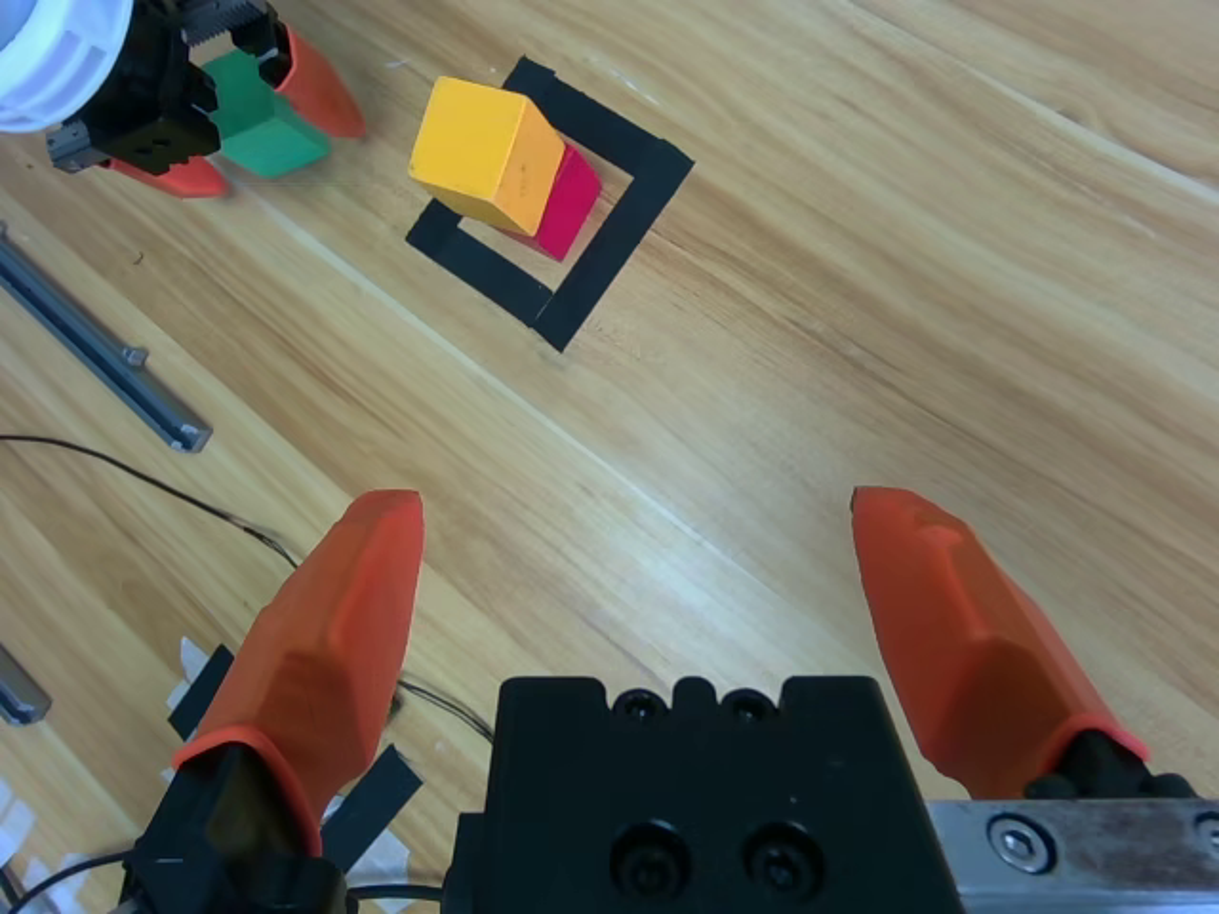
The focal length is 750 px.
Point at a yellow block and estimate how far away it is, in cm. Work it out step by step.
Location: (488, 153)
Edge pixels: (421, 131), (555, 176)
Span in the image = sqrt((555 - 421)^2 + (176 - 131)^2) = 141 px
Physical span: about 5.2 cm
Distance from the camera = focal length * physical span / span in the image = 750 * 5.2 / 141 = 27.7 cm
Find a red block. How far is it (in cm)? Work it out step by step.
Location: (578, 185)
Edge pixels: (534, 248), (590, 164)
Span in the image = sqrt((590 - 534)^2 + (248 - 164)^2) = 101 px
Physical span: about 4.5 cm
Distance from the camera = focal length * physical span / span in the image = 750 * 4.5 / 101 = 33.4 cm
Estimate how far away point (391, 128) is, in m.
0.369
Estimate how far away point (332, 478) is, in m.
0.373
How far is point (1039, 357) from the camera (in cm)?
28.7
